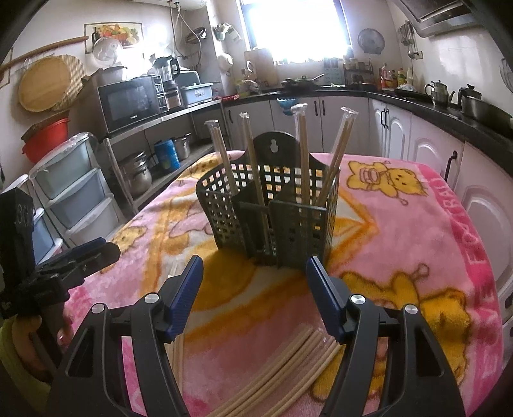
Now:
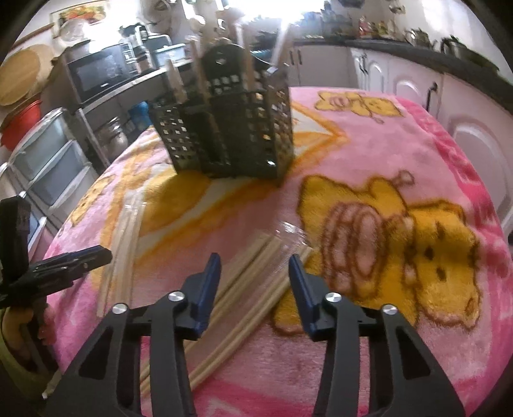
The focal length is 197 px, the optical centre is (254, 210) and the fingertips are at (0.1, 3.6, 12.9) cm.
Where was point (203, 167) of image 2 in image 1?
[249, 254]
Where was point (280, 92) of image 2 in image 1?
[333, 196]
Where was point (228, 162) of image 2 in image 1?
[275, 254]
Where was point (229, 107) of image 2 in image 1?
[287, 215]
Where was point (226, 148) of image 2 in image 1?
[275, 244]
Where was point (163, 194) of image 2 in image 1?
[208, 272]
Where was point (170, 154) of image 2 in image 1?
[213, 230]
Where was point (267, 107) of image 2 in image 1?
[323, 221]
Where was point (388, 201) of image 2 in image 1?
[406, 296]
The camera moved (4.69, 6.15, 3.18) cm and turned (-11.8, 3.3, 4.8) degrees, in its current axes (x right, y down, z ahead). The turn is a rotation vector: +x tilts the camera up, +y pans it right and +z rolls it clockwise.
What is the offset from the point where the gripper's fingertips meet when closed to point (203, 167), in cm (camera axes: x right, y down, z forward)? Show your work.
Match in image 1: (249, 254)
Lens distortion: small
Corrected for the turn = (249, 254) rotated by (11.8, -3.3, -4.8) degrees = (240, 214)
Parallax in y = 214 − 167 = 47 px
Pixels from centre = 214 − 210 = 4 px
Depth = (focal length × move down − pixels from centre × move ahead) ÷ parallax = (197 × 6.15 − 4 × 3.18) ÷ 47 = (1211.55 − 12.72) ÷ 47 = 1198.83 ÷ 47 = 25.5 cm
Right of the camera ≈ -7.0 cm
Down from the camera ≈ -5.8 cm
From the fingertips = (right, down, depth) − fingertips = (-7.0, -5.8, 25.5) − (0.1, 3.6, 12.9) = (-7.1, -9.4, 12.6) cm
Is that point where the fingertips would close? no
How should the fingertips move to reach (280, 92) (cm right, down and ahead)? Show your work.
Match in image 1: (333, 196)
Lens distortion: too large to triangulate
Depth ≈ 17.4 cm
Right of the camera ≈ 2.6 cm
Down from the camera ≈ -12.0 cm
From the fingertips = (right, down, depth) − fingertips = (2.6, -12.0, 17.4) − (0.1, 3.6, 12.9) = (2.5, -15.6, 4.5) cm
Is that point where the fingertips would close? no
